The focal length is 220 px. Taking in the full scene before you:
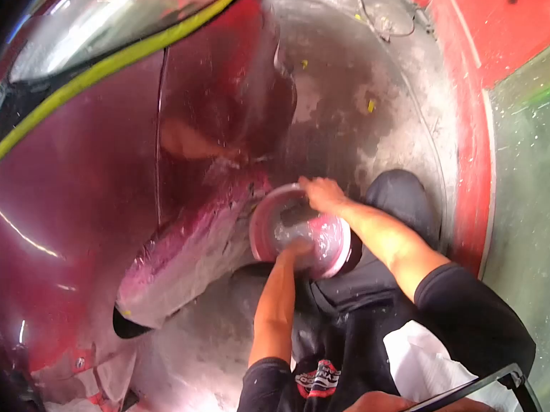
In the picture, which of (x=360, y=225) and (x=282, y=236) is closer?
(x=360, y=225)

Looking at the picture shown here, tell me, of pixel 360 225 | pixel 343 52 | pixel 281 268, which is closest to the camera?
pixel 360 225

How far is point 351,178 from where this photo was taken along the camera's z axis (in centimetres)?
73.5

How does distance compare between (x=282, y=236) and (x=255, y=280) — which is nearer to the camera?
(x=255, y=280)

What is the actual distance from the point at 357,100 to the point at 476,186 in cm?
54.6

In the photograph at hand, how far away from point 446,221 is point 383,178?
44.5cm

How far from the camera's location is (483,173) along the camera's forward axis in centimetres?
43.6

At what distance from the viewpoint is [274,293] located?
1.435ft

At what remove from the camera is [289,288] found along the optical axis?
1.517 ft

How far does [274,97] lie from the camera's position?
0.472 metres

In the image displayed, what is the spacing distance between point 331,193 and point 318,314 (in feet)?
0.942

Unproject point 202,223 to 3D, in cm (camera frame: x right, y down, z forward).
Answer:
(-14.1, 3.4, 41.2)

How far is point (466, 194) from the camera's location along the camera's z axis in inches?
20.61

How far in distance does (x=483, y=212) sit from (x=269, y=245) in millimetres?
677

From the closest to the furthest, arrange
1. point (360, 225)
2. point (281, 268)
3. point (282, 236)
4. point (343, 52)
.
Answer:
point (360, 225)
point (281, 268)
point (282, 236)
point (343, 52)

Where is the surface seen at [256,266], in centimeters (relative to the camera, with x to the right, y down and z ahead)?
(-5.3, 16.2, 57.9)

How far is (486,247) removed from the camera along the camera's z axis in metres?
0.386

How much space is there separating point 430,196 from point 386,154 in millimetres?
226

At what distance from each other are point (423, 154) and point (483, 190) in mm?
277

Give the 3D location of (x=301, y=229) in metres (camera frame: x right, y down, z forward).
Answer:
(0.078, 0.069, 0.649)

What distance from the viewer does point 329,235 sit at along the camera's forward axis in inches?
24.41

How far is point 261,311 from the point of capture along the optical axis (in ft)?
1.321
